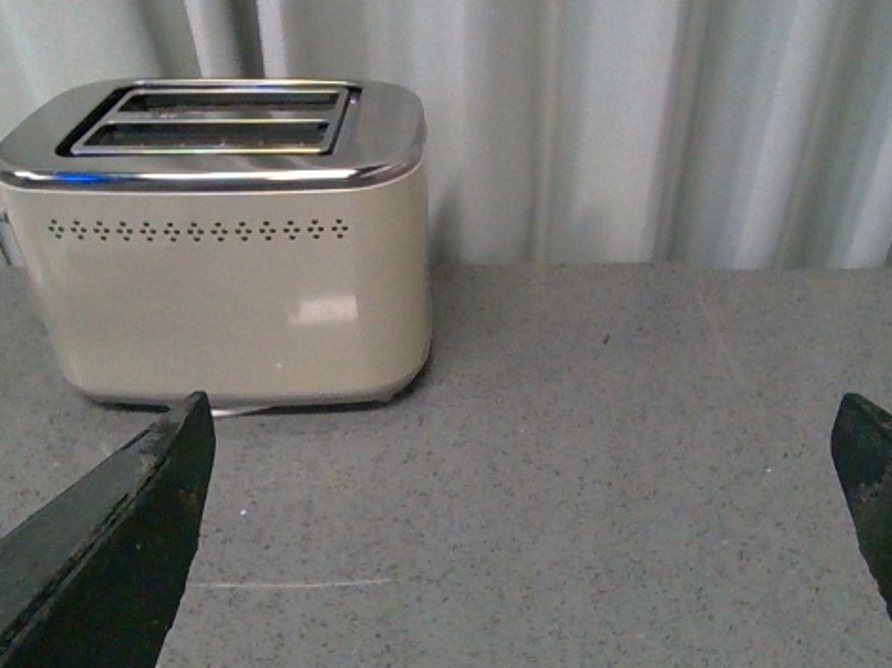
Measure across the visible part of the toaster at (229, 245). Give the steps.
Real span ≈ 23.9 cm
Edges: (19, 245), (427, 245)
Span in the image = 427 - 19 = 408 px
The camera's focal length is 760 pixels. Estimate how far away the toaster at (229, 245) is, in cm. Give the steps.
Depth = focal length × real span / span in the image = 760 × 23.9 / 408 = 44.5 cm
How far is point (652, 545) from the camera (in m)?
0.415
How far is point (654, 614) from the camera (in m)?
0.380
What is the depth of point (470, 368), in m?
0.551
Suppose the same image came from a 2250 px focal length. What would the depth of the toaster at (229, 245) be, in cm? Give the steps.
Depth = focal length × real span / span in the image = 2250 × 23.9 / 408 = 131.8 cm
